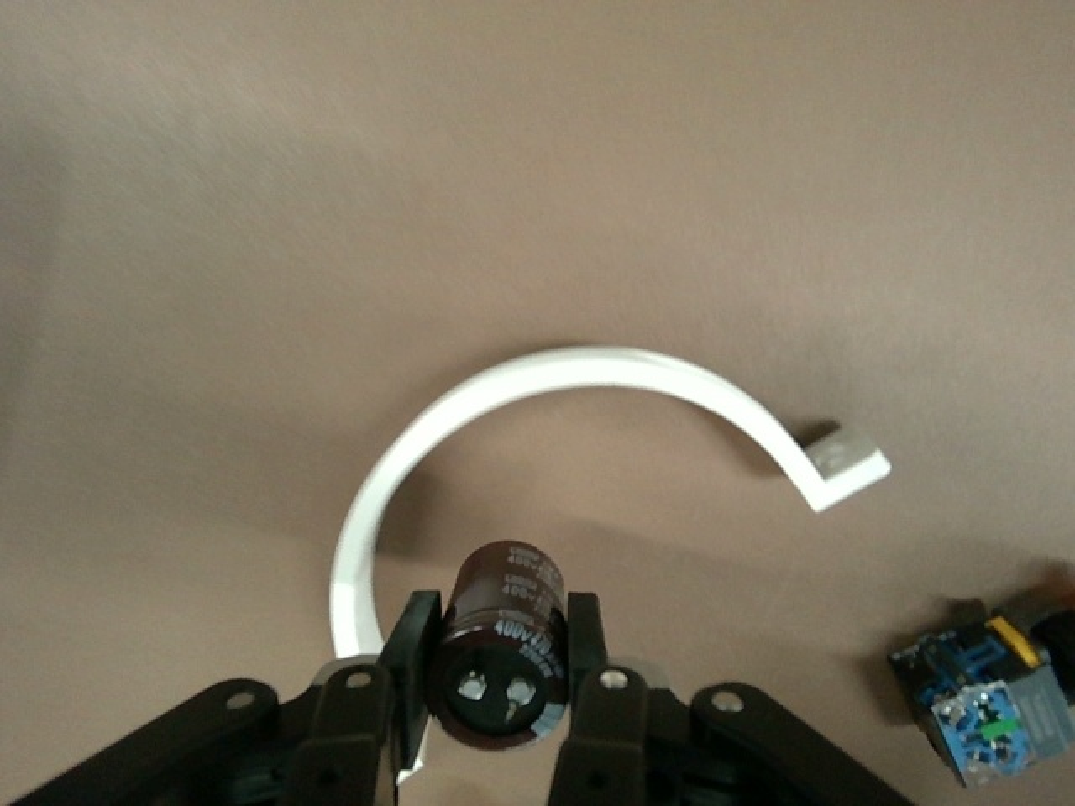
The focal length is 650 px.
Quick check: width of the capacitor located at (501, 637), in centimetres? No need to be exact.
Just about 3 centimetres.
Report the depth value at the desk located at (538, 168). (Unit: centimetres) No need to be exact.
It's roughly 19 centimetres from the lens.
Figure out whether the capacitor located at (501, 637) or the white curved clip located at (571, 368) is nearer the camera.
Should be the capacitor.
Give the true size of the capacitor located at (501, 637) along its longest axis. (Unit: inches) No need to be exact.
Looks like 2 inches.
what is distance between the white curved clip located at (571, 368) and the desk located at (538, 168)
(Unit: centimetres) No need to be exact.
approx 6 centimetres
